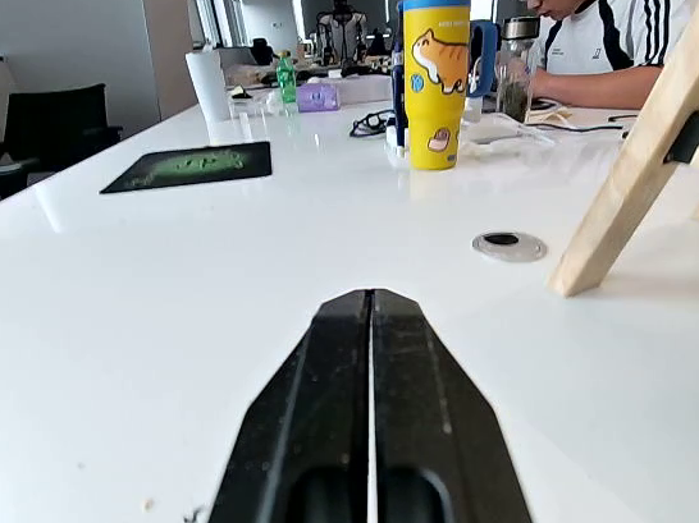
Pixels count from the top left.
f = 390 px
How much farther from the camera is the point at (407, 211) than the point at (625, 239), in millimetres? No need to be exact. Reply in plain English.

180 millimeters.

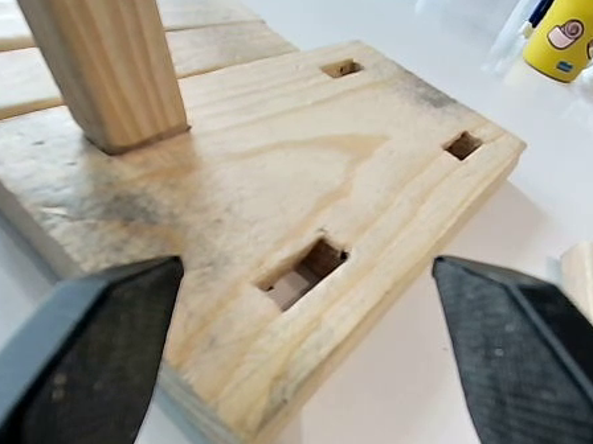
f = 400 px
How much farther from the camera is the point at (432, 155) than the point at (81, 206), in millimetres? No need to be exact. Reply in plain English.

78 millimeters.

